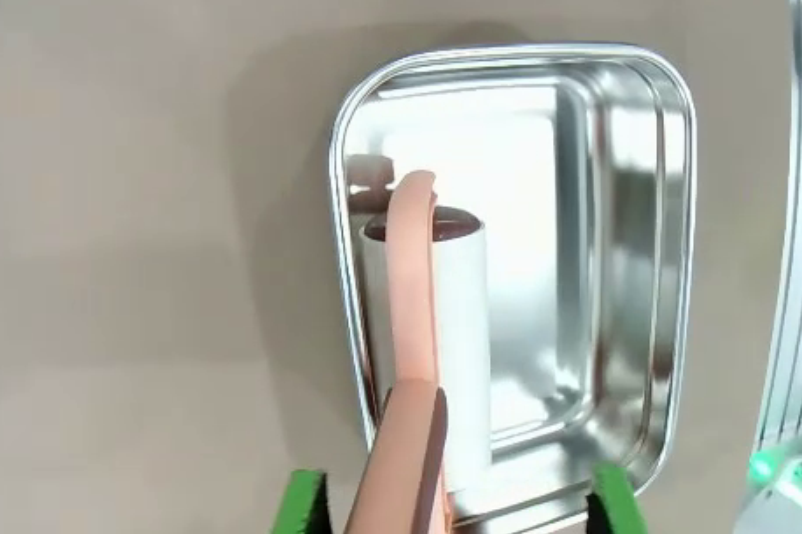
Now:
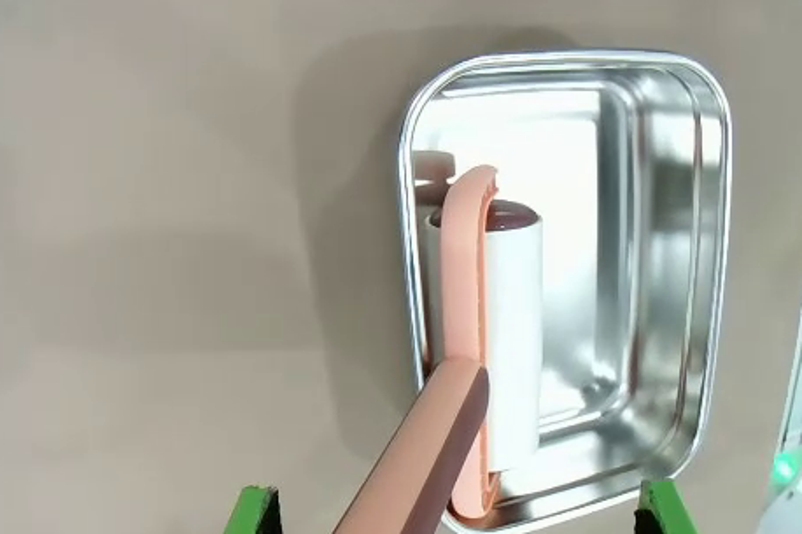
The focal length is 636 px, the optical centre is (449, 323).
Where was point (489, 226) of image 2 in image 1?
[434, 235]
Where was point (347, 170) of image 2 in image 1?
[286, 177]
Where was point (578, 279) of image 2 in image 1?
[537, 285]
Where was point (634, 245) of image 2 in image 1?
[596, 249]
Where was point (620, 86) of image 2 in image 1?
[577, 81]
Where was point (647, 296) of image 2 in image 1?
[609, 302]
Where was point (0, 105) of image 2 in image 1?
out of view
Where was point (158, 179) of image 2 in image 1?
[90, 192]
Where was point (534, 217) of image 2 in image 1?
[477, 224]
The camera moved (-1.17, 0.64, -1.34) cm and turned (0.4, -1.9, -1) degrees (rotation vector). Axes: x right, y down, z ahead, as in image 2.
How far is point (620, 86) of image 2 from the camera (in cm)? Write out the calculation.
In image 1: (577, 81)
Lens distortion: too large to triangulate
Depth by eye ≈ 24.5 cm
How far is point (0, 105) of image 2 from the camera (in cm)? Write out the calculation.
In image 1: out of view, so can't triangulate
Depth by eye ≈ 18.5 cm
